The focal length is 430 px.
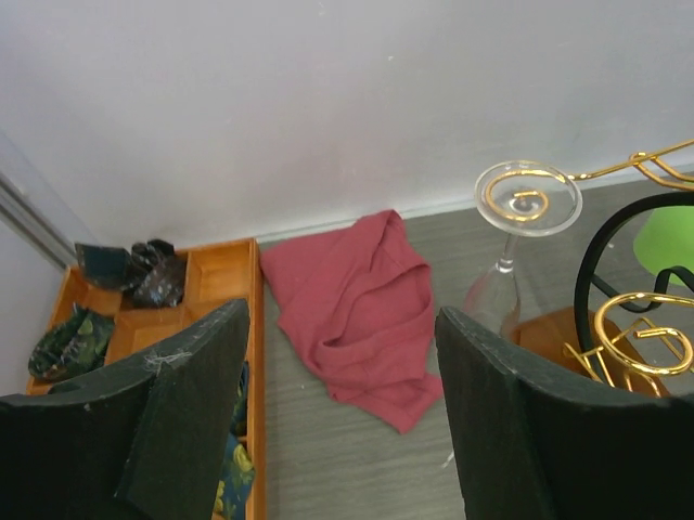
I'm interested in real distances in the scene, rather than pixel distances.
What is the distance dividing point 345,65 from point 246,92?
0.113 m

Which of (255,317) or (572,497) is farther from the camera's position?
(255,317)

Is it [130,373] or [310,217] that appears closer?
[130,373]

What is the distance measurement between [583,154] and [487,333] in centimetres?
60.8

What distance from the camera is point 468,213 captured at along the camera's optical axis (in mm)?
619

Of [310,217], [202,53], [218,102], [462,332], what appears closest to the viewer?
[462,332]

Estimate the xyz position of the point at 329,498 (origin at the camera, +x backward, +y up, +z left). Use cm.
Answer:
(-42.0, -23.6, 1.8)

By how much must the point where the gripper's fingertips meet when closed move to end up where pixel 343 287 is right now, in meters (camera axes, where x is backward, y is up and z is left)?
(-0.377, -0.015, 0.003)

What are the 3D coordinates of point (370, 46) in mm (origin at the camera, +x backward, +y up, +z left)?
(-447, 228, -24)

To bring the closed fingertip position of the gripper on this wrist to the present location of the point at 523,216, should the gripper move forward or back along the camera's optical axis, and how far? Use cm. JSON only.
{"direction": "forward", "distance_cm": 13.5}

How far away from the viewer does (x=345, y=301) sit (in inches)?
20.40

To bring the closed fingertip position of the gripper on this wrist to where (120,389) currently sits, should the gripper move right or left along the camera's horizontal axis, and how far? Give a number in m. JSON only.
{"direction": "left", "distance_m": 0.036}

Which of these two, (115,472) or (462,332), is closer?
(115,472)

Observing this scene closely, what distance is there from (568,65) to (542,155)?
135 mm

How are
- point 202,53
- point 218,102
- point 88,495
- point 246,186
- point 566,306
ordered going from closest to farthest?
point 88,495, point 202,53, point 218,102, point 566,306, point 246,186

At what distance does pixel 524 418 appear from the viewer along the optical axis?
0.077 metres

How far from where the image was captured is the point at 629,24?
1.523 feet

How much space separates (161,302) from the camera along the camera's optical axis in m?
0.494

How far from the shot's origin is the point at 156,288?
49.5 cm

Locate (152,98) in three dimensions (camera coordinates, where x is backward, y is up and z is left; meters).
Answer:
(-0.458, 0.178, 0.212)

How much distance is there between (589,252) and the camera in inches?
15.39

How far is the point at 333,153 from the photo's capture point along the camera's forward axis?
21.66 inches

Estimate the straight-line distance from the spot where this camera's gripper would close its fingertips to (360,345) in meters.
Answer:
0.317

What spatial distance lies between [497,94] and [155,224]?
0.488 metres

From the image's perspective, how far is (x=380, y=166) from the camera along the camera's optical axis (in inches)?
22.73

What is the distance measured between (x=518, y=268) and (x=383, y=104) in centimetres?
27.2

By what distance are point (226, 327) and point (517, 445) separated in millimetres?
82
